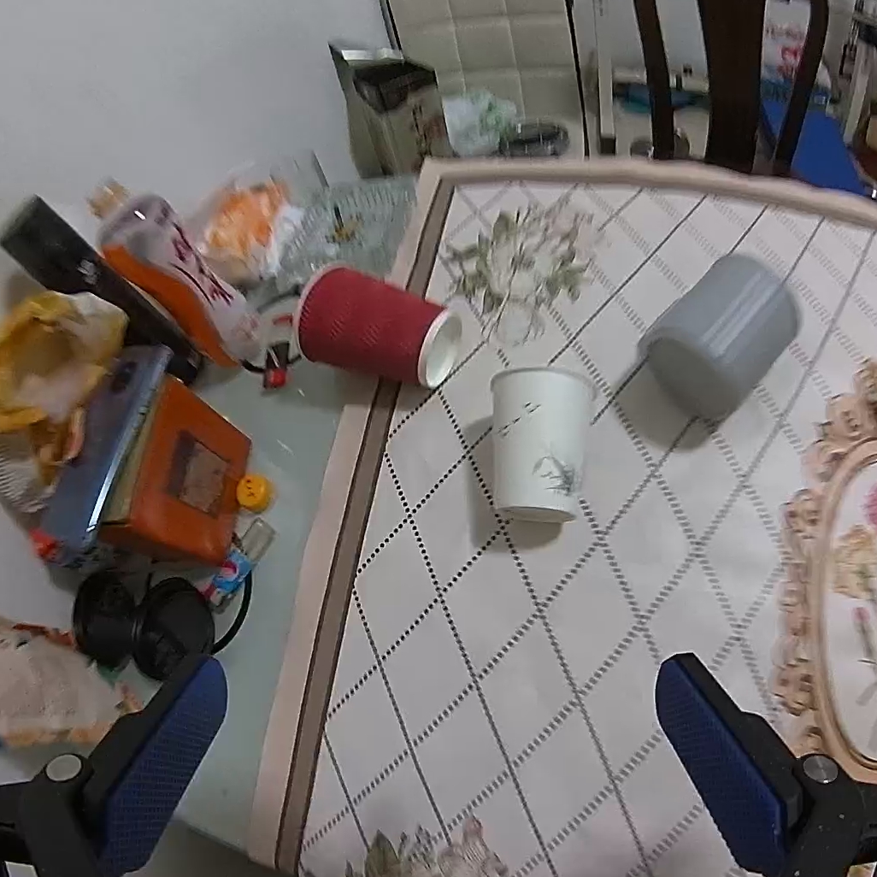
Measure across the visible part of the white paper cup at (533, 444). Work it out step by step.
Actual size ≈ 5.7 cm
Edge pixels: (494, 444), (585, 444)
Apparent size = 585 - 494 = 91 px
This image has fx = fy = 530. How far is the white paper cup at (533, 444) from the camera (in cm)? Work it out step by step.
Distance = focal length · actual size / apparent size = 530 · 5.7 / 91 = 33.2 cm
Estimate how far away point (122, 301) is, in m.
0.373
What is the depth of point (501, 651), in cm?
33.2
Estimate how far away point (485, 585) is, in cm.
35.0
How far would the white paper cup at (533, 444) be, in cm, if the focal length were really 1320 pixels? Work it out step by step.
Distance = focal length · actual size / apparent size = 1320 · 5.7 / 91 = 82.7 cm
